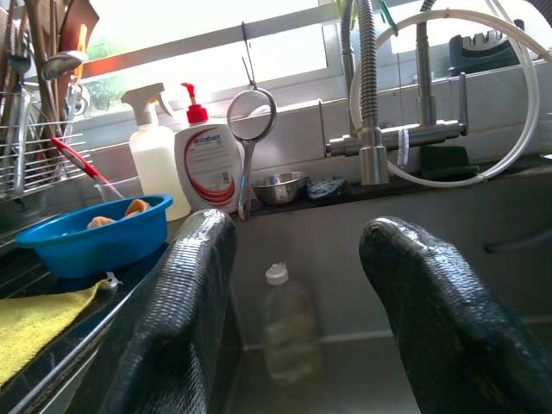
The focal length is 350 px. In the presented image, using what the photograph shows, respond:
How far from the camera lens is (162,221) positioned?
403 millimetres

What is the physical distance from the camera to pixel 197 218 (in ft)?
0.297

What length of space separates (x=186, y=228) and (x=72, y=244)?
0.316 meters

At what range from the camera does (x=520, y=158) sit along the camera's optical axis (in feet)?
1.595

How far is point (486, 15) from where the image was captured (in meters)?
0.413

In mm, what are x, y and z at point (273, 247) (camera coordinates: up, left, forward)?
(-64, 11, 519)

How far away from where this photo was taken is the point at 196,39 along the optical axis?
1.752ft

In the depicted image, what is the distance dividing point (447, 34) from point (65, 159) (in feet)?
1.999

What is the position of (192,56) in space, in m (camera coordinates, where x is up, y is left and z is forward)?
(0.238, 0.142, 0.549)

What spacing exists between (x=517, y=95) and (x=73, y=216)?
629mm

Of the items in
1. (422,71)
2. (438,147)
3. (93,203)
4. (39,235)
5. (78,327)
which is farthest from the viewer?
(93,203)

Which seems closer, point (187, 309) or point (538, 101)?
point (187, 309)

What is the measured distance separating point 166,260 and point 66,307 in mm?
296

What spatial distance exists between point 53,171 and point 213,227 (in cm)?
49.9

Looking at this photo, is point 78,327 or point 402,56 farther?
point 402,56

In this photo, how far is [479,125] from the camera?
1.631 ft

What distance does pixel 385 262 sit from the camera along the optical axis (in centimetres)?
8.9

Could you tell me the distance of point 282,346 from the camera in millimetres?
483

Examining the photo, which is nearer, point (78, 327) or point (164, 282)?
point (164, 282)

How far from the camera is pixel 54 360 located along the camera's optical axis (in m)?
0.230

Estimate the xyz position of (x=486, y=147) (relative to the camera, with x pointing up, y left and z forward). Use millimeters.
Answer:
(85, -302, 504)

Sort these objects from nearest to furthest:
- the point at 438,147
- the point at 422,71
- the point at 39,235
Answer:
the point at 39,235 → the point at 422,71 → the point at 438,147

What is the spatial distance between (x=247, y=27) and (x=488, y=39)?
0.359 meters
